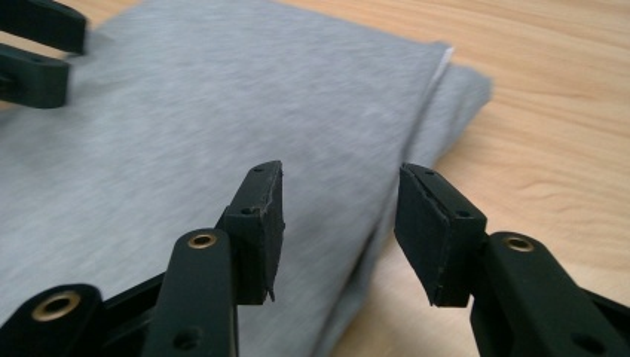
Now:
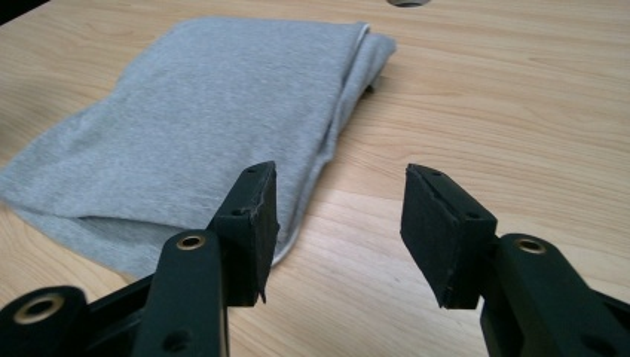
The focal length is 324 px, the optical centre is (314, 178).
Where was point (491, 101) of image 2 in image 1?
out of view
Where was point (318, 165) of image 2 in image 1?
hidden
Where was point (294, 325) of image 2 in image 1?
out of view
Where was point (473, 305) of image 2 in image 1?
on the gripper
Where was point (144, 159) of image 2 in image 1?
[163, 158]
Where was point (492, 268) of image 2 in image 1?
on the gripper
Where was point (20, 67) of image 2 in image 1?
out of view
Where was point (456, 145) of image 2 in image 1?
[602, 175]
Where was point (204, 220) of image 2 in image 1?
hidden
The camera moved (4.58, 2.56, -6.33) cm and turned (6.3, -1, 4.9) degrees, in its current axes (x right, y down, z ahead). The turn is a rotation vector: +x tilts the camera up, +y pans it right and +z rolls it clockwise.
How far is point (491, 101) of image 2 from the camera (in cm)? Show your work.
Same point in image 1: out of view, so can't triangulate
Depth ~ 23.5 cm
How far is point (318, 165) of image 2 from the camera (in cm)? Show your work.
Same point in image 1: hidden, so can't triangulate
Depth ~ 19.7 cm
